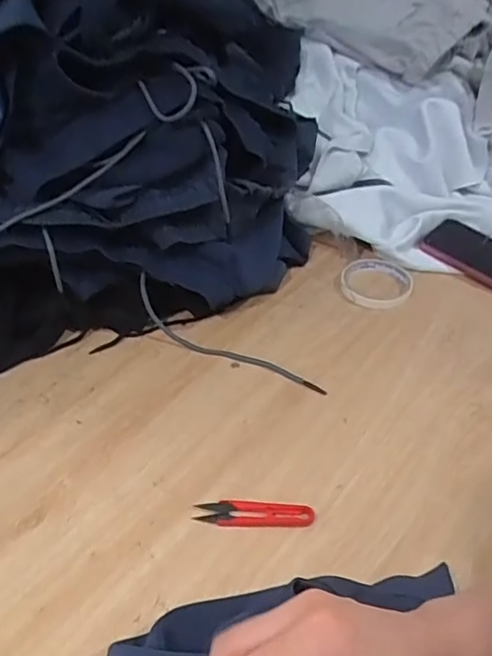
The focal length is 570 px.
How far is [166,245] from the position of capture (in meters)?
0.616

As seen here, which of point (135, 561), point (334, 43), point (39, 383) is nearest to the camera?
point (135, 561)

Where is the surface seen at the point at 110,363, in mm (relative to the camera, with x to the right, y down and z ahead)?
(-149, 40, 618)

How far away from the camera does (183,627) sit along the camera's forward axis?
1.265 feet

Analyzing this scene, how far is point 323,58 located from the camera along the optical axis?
958mm

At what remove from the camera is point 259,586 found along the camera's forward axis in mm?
434

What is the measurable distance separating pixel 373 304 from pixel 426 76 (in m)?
0.421

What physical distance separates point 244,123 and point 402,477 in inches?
16.12

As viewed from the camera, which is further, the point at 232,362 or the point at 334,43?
the point at 334,43

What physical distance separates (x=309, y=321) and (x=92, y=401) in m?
0.273

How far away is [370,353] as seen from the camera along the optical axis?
65.2 centimetres

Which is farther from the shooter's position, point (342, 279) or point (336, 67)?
point (336, 67)

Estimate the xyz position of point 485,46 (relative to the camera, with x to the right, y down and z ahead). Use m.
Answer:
(0.388, -0.453, 1.014)

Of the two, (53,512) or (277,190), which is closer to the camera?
(53,512)

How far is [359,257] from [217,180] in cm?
26.0

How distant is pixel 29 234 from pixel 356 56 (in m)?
0.629

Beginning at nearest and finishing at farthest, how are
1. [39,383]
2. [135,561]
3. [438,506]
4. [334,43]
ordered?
[135,561]
[438,506]
[39,383]
[334,43]

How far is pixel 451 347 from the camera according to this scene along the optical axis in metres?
0.668

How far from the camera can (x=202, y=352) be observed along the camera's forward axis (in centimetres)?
63.9

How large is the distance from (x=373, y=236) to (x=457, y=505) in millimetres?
414

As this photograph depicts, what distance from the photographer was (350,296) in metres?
0.717

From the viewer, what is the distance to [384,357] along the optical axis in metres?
0.647

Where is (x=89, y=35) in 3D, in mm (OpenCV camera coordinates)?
(-145, -267, 547)
